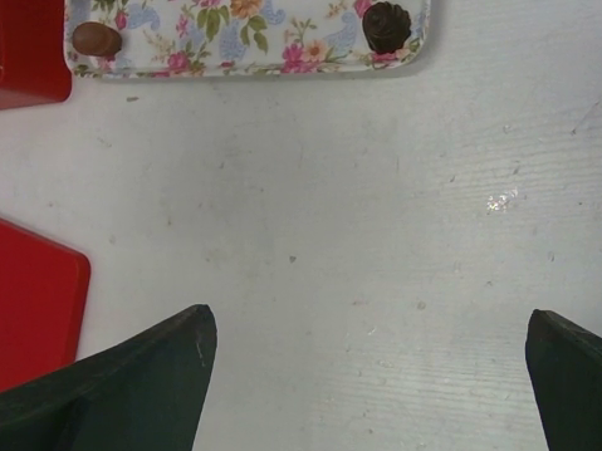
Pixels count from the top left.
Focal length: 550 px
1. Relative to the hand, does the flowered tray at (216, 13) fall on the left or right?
I'm going with left.
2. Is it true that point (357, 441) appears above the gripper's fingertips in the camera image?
No.
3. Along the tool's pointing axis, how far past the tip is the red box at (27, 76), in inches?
About 11 in along the axis.
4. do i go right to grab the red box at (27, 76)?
no
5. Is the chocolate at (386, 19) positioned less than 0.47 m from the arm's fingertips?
yes
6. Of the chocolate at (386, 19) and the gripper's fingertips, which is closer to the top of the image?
The chocolate at (386, 19) is nearer the top of the image than the gripper's fingertips.
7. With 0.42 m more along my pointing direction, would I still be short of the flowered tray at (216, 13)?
no
